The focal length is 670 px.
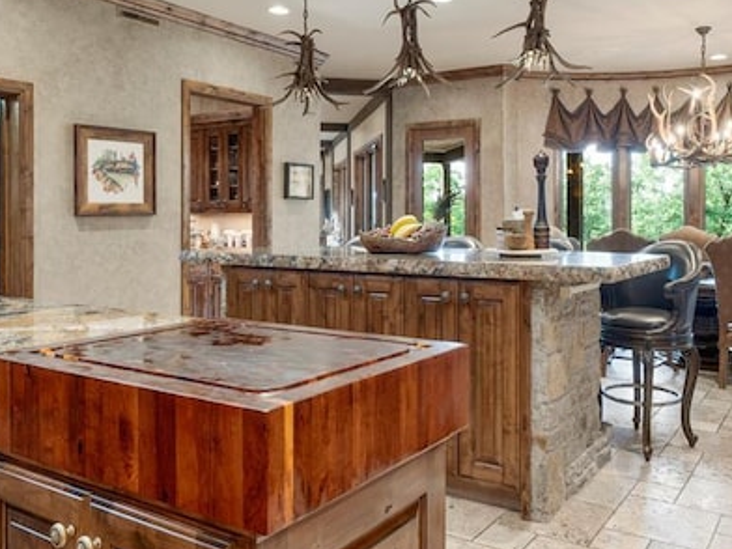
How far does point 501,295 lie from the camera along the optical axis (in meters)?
2.76

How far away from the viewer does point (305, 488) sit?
3.41ft

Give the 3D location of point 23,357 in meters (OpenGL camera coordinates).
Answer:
(-0.67, -0.16, -1.40)

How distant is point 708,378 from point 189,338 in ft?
15.9

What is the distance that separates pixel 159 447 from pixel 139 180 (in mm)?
4284

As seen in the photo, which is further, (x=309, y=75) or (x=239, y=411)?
(x=309, y=75)

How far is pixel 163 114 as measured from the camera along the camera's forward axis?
522 centimetres

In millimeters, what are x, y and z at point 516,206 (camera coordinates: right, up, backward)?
(1637, 743, -7168)

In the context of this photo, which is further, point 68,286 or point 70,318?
point 68,286

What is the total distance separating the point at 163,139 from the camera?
523cm

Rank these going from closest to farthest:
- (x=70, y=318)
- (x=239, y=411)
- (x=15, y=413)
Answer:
(x=239, y=411) < (x=15, y=413) < (x=70, y=318)

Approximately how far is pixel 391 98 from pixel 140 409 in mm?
7230

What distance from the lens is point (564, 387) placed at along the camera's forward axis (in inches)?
115

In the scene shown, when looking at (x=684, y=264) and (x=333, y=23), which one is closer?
(x=684, y=264)

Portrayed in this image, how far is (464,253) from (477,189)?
12.6 feet

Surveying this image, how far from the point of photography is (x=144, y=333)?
1682 mm

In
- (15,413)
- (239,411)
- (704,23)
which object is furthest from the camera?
(704,23)

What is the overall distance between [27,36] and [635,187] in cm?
623

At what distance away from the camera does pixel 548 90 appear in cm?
736

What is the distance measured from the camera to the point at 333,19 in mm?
5513

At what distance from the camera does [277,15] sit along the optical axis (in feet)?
17.7

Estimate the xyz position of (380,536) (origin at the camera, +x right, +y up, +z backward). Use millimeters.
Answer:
(29, -477, -1274)

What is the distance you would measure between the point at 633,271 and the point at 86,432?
84.7 inches
